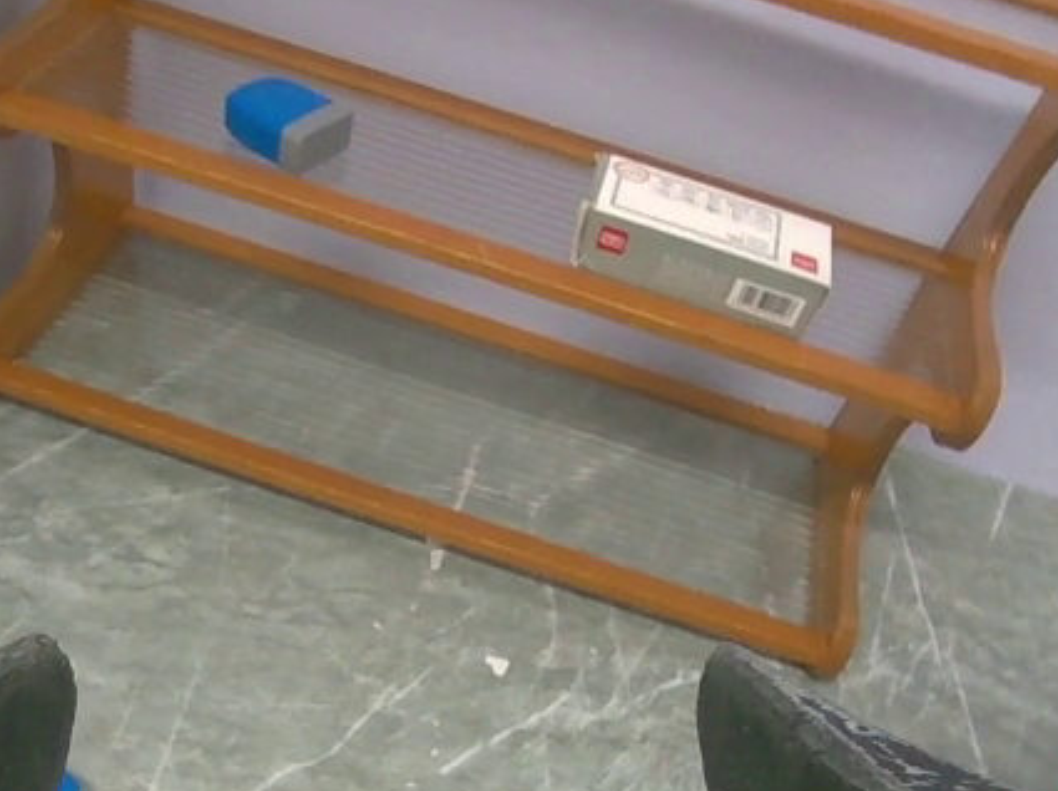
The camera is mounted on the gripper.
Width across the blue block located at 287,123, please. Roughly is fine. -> 0.06 m or so.
